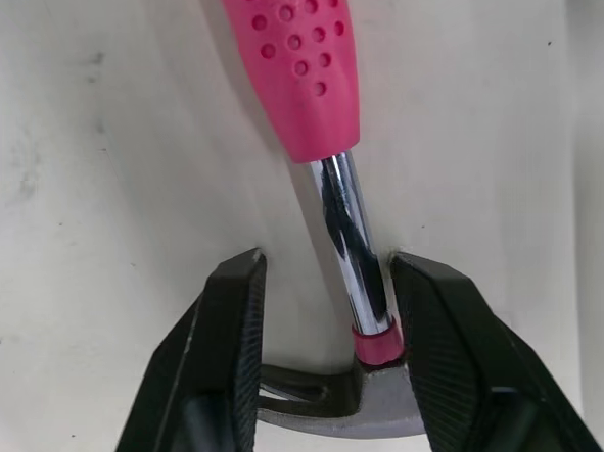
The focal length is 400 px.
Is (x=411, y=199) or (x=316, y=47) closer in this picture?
(x=316, y=47)

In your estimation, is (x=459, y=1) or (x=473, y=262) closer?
(x=459, y=1)

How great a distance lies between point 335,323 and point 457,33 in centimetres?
7.3

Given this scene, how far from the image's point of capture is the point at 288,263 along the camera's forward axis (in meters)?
0.099

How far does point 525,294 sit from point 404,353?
0.036 meters

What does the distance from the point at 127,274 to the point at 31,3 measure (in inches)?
2.38

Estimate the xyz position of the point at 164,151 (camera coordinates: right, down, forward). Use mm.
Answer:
(-30, -16, 88)

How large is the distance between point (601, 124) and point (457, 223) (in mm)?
36

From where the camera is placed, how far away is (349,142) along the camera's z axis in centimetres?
8.1

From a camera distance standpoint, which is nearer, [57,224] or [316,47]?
[316,47]

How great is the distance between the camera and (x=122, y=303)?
103 mm

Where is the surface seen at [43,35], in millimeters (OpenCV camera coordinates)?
(-51, -37, 78)

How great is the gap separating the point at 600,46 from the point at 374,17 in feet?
0.151

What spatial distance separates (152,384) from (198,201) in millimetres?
44

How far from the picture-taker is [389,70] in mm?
82

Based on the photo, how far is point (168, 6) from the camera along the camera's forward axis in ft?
0.252

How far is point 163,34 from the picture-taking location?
0.258 feet

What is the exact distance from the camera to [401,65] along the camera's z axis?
0.268ft

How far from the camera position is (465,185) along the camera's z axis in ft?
0.300

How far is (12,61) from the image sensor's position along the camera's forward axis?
7.9 centimetres

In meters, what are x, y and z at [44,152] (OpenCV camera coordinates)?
(-0.057, -0.016, 0.087)
